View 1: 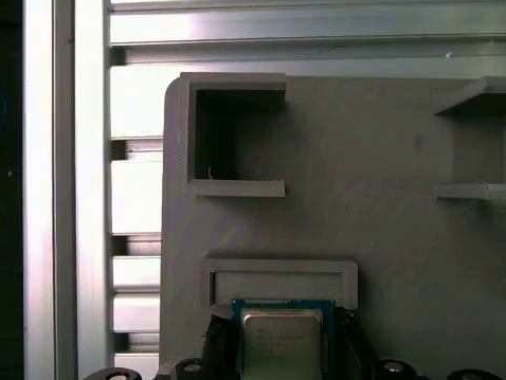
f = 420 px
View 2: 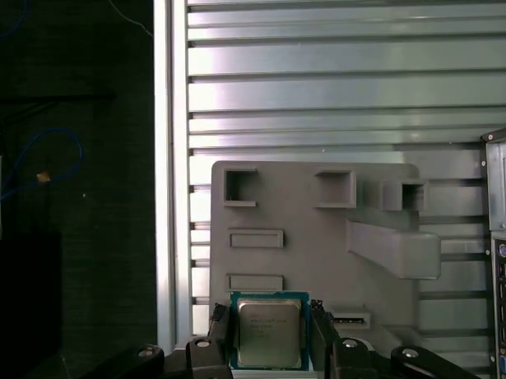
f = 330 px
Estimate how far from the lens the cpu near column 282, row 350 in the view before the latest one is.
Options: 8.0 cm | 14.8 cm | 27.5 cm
14.8 cm
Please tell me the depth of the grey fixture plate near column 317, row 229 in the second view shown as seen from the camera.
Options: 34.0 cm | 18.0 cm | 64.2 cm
34.0 cm
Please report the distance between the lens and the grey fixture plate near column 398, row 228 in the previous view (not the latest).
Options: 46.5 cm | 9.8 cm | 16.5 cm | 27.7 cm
16.5 cm
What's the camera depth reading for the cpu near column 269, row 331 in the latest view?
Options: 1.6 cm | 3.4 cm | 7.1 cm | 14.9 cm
14.9 cm
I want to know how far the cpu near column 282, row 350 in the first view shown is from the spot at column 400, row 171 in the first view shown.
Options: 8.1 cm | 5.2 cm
8.1 cm
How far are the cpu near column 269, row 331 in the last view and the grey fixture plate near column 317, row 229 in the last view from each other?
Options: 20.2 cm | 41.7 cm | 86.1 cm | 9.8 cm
20.2 cm
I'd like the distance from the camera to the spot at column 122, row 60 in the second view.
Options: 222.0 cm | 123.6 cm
123.6 cm
